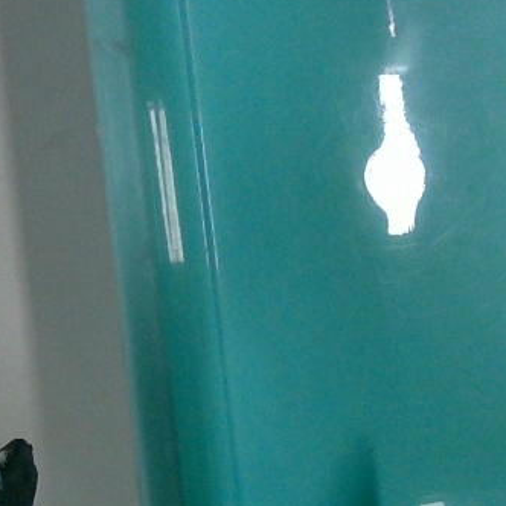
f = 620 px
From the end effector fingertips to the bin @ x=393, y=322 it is 69 mm.
